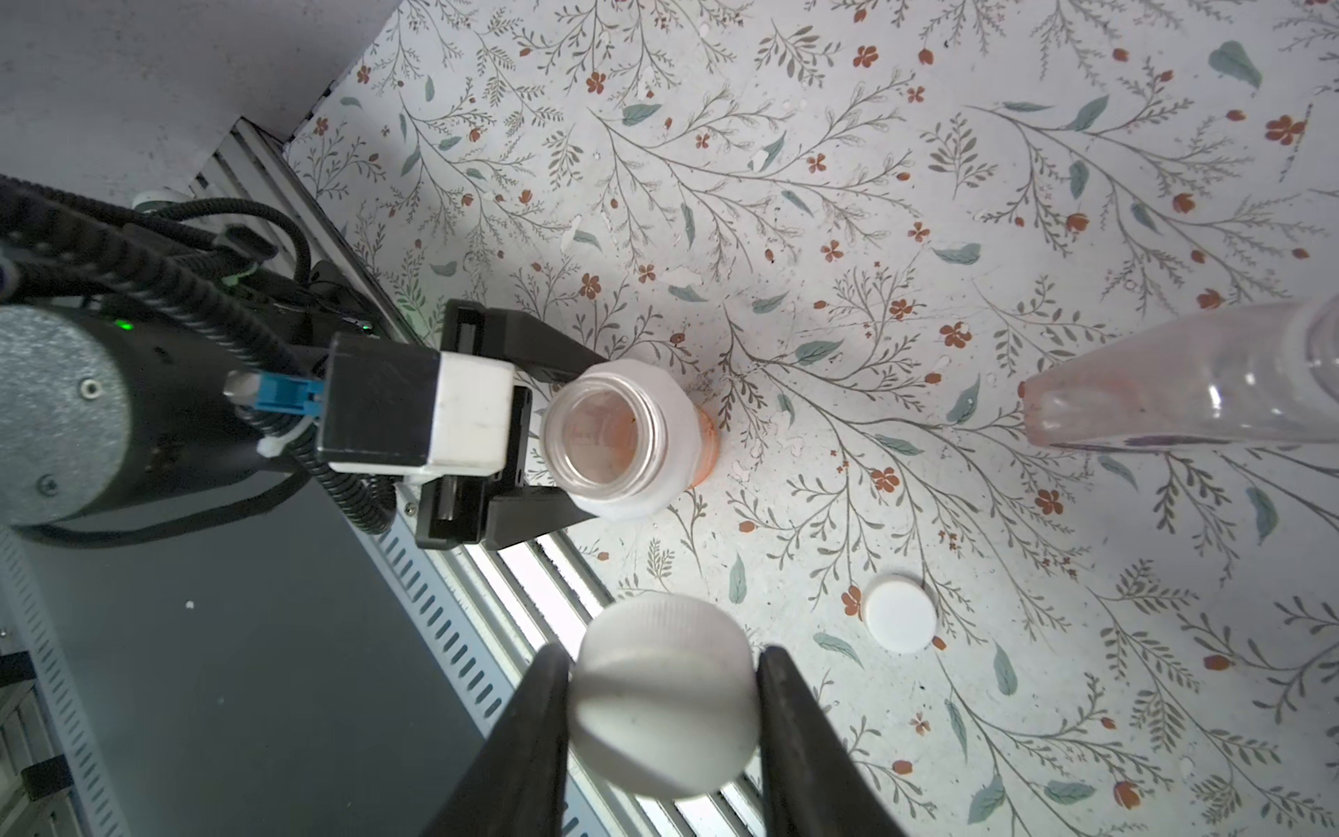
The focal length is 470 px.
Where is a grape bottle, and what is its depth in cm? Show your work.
Location: (1188, 377)
Endpoints: (1178, 318), (1184, 444)
Size in the image = sqrt((1184 - 1178)^2 + (444 - 318)^2) = 126 px
Real size ≈ 4.4 cm
Depth = focal length * real size / size in the image = 470 * 4.4 / 126 = 16.4 cm
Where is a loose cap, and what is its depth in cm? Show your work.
Location: (901, 612)
Endpoints: (869, 632), (929, 595)
Size in the image = sqrt((929 - 869)^2 + (632 - 595)^2) = 70 px
Real size ≈ 4.0 cm
Depth = focal length * real size / size in the image = 470 * 4.0 / 70 = 26.9 cm
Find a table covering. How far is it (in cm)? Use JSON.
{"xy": [943, 182], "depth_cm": 30.8}
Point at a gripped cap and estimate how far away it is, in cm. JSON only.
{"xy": [664, 697], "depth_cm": 8.1}
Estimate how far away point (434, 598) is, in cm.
36.4
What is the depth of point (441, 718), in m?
0.35
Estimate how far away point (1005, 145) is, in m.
0.30
